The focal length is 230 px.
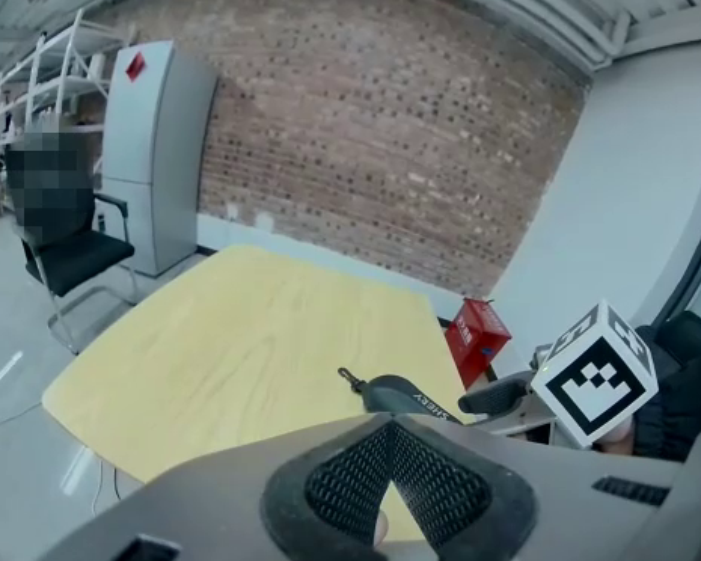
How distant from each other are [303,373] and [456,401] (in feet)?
0.793

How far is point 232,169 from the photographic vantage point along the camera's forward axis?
1595 millimetres

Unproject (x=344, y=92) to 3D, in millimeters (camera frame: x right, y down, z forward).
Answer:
(-79, -1231, 1295)

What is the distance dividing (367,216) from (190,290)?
1394mm

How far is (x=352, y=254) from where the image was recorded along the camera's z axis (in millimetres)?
1781

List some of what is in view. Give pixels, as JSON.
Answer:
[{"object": "case", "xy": [410, 398]}]

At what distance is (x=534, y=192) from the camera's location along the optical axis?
135.1 centimetres

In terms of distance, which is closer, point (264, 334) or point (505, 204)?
point (264, 334)

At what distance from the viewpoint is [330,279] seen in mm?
572

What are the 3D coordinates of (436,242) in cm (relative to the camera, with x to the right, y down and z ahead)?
(64.6, -30.3, 164.6)

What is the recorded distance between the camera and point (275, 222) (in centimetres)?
174.3

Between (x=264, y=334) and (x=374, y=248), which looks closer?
(x=264, y=334)

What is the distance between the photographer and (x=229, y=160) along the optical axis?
1.566 meters

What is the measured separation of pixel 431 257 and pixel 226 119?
1.856 m

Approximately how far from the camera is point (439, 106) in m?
1.244

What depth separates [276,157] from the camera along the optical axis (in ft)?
5.025

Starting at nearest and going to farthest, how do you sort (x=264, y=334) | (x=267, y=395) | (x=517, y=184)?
(x=267, y=395), (x=264, y=334), (x=517, y=184)

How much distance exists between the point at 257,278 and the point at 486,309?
123.8 centimetres
